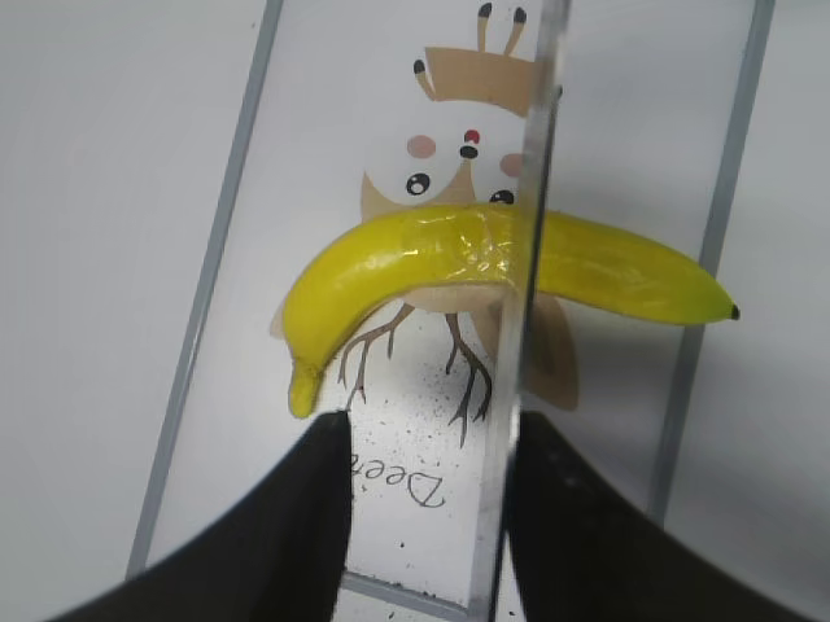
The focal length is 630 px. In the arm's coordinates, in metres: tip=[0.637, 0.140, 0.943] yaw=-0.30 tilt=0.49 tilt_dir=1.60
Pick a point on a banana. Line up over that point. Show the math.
Banana: at (594, 264)
Going straight down, the gripper lands at: (485, 402)
Offset right in the picture ≈ 0.044 m
Offset up in the picture ≈ 0.055 m
Picture right, in the arm's axes = (cos(yaw), sin(yaw)) = (cos(-0.30), sin(-0.30)) = (0.955, -0.296)
Picture up, in the arm's axes = (-sin(yaw), cos(yaw)) = (0.296, 0.955)
Move = offset right * picture right + offset up * picture up = 0.044 * (0.955, -0.296) + 0.055 * (0.296, 0.955) = (0.058, 0.040) m
New position = tip + move = (0.637, 0.140) + (0.058, 0.040) = (0.695, 0.180) m
Distance to move = sqrt(0.058^2 + 0.040^2) = 0.070 m
Lined up to begin with (within 0.02 m)? 0.070 >= 0.02, so no
